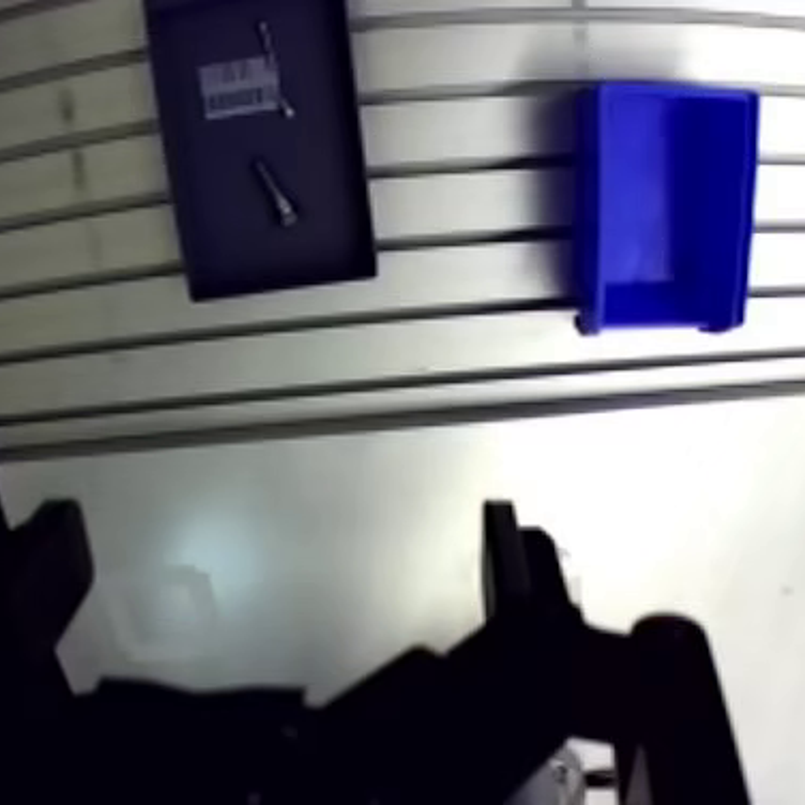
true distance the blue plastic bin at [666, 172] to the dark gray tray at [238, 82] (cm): 29
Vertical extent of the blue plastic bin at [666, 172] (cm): 7
